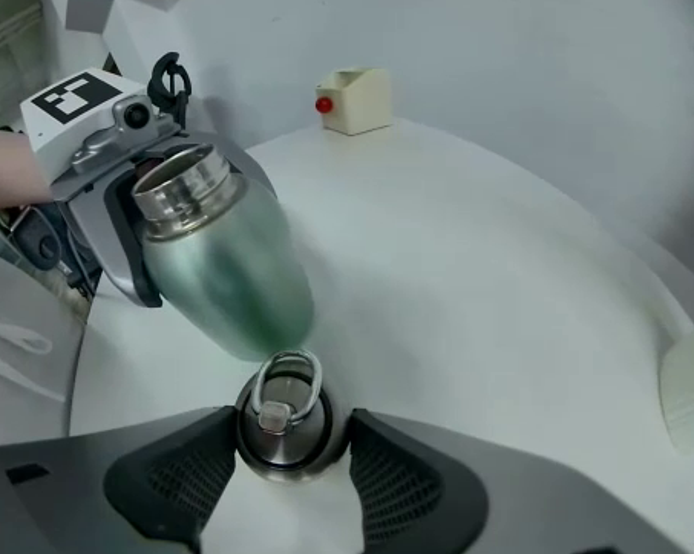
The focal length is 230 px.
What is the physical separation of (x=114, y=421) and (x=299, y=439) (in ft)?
0.610

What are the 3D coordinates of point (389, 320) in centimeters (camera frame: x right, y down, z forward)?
(3.0, 3.0, 16.1)

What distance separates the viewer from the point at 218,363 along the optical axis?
14.4cm

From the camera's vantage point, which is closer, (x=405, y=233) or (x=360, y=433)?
(x=360, y=433)

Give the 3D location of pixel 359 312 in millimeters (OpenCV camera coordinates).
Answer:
(9, 26, 167)

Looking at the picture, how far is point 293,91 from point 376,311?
824mm

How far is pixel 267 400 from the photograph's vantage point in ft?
0.280

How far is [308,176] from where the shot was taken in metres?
0.310

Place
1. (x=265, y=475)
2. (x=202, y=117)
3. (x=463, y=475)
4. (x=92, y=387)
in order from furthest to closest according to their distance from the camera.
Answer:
(x=202, y=117)
(x=92, y=387)
(x=265, y=475)
(x=463, y=475)

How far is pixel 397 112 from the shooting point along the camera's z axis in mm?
566

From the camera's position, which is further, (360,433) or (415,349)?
(415,349)

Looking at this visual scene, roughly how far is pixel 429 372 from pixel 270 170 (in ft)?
1.154

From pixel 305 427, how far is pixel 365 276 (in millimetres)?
128

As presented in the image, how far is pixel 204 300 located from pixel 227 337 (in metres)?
0.031

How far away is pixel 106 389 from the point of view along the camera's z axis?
0.418 ft

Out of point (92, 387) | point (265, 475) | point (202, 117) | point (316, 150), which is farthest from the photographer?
point (202, 117)

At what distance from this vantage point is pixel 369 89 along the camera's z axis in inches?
13.65

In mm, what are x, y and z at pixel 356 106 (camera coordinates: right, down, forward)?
(26, -294, 359)

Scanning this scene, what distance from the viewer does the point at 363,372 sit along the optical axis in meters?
0.138

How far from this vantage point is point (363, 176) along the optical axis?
0.957ft

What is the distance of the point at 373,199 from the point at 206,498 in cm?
27.4

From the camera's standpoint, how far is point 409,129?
397mm
